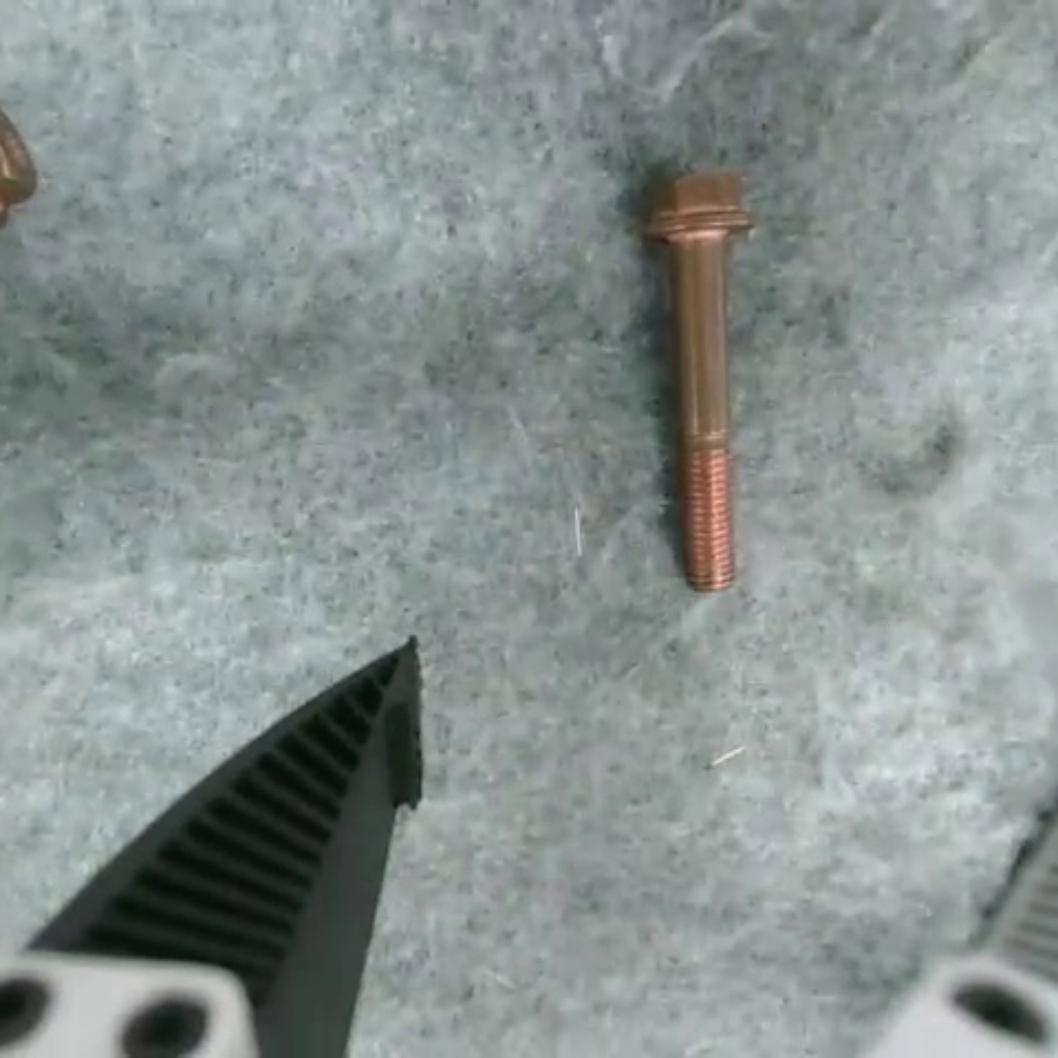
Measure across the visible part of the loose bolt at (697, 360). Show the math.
Actual size ≈ 7.5 cm
Edge pixels: (697, 173), (697, 589)
Apparent size = 589 - 173 = 416 px
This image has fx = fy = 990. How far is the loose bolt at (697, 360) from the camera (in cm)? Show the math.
Depth = focal length × actual size / apparent size = 990 × 7.5 / 416 = 17.8 cm
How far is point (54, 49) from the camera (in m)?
0.169
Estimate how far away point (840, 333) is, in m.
0.190
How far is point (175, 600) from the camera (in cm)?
18.1
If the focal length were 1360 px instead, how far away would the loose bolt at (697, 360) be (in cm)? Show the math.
Depth = focal length × actual size / apparent size = 1360 × 7.5 / 416 = 24.5 cm
